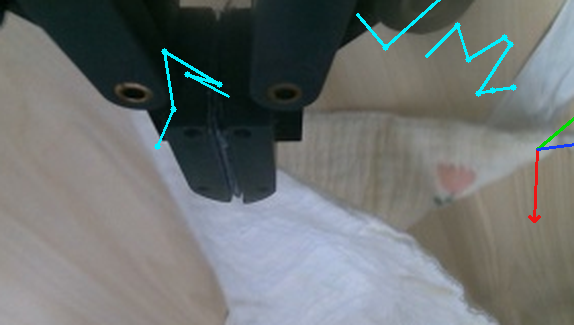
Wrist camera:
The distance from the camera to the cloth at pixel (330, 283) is 25.2 centimetres.
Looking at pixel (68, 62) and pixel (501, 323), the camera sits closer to pixel (68, 62).
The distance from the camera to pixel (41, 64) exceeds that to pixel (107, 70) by 10.2 centimetres.
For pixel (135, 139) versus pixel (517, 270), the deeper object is pixel (517, 270).
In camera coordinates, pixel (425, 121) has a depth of 21.3 centimetres.
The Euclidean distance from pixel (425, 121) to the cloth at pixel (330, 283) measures 10.5 centimetres.
